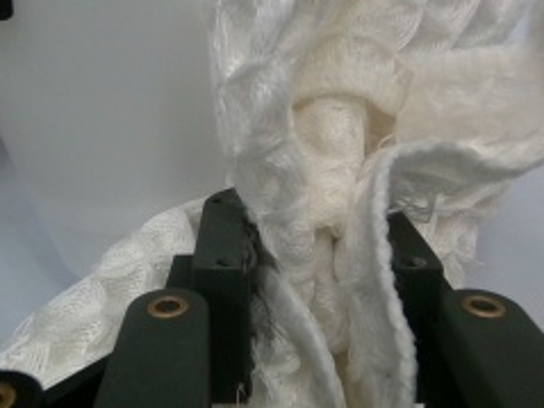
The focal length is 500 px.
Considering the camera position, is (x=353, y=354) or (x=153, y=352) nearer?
(x=153, y=352)

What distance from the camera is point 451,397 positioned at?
6.8 cm

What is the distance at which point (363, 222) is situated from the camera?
3.26 inches

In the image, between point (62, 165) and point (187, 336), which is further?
point (62, 165)

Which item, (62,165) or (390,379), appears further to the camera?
(62,165)

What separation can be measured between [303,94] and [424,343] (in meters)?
0.05

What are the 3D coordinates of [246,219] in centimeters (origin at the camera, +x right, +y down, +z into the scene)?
(-0.5, 0.3, 9.3)

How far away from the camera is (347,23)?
0.303 feet

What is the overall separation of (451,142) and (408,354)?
37 millimetres

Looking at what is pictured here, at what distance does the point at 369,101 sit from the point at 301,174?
22 millimetres

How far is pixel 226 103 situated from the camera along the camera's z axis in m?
0.08

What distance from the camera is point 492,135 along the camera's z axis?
0.09 meters

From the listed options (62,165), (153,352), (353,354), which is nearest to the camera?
(153,352)

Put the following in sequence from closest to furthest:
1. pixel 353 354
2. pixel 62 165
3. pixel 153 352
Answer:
1. pixel 153 352
2. pixel 353 354
3. pixel 62 165

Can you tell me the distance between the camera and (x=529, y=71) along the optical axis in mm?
89

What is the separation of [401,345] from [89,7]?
4.20 inches

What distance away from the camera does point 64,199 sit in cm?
15.1

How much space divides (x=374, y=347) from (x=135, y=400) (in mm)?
39

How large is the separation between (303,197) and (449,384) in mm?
36

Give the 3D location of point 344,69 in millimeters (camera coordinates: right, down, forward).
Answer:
(13, -25, 92)

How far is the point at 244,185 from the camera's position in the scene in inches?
3.39

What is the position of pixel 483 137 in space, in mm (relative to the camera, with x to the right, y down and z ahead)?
(38, -12, 90)

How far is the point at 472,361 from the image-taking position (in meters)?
0.06
